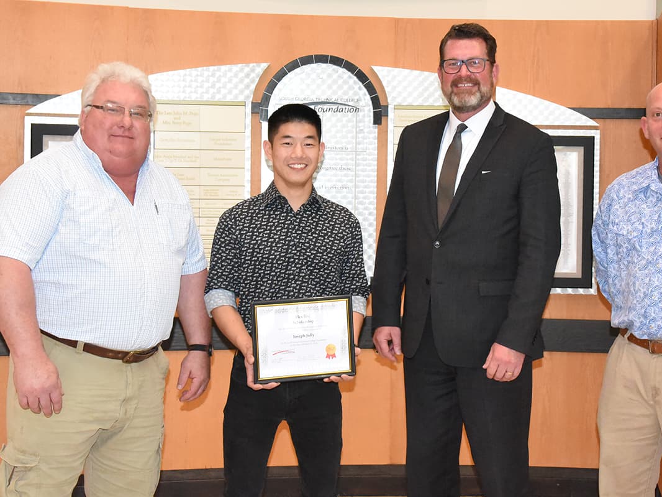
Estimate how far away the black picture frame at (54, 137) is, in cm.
357.2
